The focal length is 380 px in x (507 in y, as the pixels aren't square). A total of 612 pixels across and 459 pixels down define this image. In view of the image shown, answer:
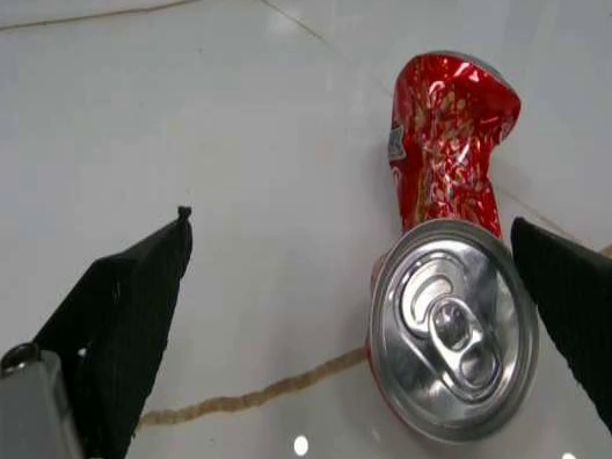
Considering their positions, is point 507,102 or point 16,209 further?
point 16,209

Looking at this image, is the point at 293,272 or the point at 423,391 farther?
the point at 293,272

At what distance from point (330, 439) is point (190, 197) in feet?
0.411

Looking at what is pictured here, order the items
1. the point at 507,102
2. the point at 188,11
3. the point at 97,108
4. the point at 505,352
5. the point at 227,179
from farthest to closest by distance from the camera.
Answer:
the point at 188,11
the point at 97,108
the point at 227,179
the point at 507,102
the point at 505,352

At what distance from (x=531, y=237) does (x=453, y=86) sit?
2.61 inches

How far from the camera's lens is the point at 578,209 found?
17.8cm

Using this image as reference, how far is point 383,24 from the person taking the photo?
0.280 m

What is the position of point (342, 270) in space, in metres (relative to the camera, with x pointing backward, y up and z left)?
(-0.176, -0.014, -0.017)

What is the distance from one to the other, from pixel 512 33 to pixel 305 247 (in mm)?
197

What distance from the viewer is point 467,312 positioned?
0.122 m

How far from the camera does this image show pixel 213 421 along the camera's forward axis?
0.484ft

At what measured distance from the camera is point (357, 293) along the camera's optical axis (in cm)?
16.9

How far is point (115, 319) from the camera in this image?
0.078m

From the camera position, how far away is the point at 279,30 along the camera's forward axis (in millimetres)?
292

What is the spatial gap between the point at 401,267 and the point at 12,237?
214mm

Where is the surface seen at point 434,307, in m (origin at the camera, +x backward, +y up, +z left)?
(-0.124, -0.019, -0.042)

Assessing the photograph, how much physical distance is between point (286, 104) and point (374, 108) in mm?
57

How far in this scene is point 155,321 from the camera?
0.096 metres

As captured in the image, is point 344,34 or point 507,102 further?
point 344,34

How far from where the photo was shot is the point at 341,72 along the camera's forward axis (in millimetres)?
256

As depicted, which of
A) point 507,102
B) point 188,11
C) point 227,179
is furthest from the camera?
point 188,11

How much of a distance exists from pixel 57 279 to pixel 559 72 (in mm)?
305

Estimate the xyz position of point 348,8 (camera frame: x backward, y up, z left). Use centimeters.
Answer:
(-29.7, 13.2, -3.3)
